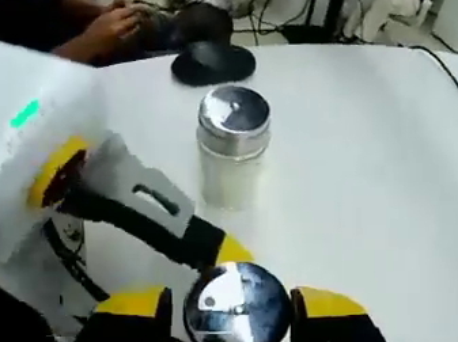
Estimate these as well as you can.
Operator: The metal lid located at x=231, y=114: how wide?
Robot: 4.2 cm.
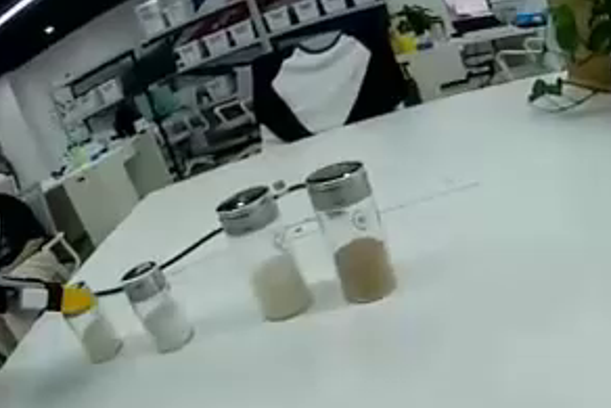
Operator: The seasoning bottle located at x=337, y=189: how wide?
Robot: 5.1 cm.
